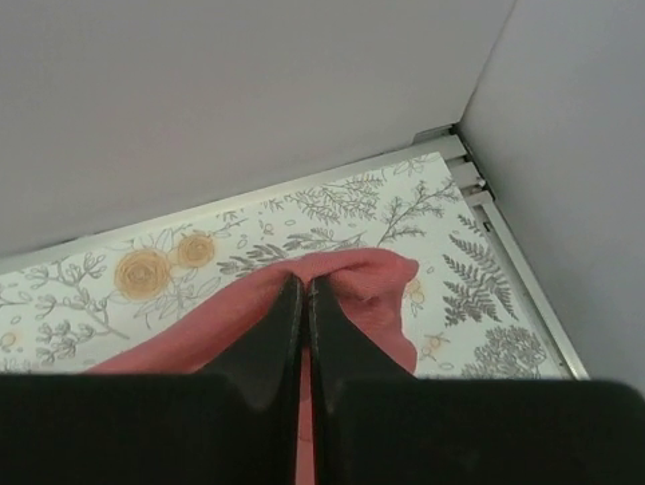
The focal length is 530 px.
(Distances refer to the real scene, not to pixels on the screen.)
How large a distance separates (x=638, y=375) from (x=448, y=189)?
0.596 feet

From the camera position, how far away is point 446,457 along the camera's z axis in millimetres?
31

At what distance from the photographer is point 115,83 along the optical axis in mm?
281

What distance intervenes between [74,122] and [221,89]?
0.286ft

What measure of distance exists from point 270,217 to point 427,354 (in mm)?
150

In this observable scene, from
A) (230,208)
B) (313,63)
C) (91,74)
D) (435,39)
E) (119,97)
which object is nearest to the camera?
(91,74)

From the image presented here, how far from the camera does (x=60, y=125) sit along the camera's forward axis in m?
0.294

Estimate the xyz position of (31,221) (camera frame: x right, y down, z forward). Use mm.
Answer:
(-205, -15, 364)

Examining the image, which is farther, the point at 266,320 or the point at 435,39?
the point at 435,39

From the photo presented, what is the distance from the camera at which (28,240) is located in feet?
1.258

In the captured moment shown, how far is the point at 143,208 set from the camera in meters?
0.395

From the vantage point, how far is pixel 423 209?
0.412 m

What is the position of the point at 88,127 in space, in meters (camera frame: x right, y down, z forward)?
(-0.138, -0.068, 0.304)

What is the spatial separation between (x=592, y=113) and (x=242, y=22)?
0.212 meters

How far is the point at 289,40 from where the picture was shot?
0.298 m

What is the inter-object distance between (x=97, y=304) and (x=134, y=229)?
0.062m

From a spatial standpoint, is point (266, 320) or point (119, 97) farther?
point (119, 97)

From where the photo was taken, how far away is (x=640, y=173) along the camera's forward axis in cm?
29.6

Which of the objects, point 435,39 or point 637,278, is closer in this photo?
point 637,278

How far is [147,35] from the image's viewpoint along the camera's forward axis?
261 mm

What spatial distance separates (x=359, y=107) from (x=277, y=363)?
1.057 ft

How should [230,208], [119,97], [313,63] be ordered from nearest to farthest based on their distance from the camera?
[119,97] → [313,63] → [230,208]

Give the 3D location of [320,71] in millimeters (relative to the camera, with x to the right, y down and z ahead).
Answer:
(-1, -109, 331)
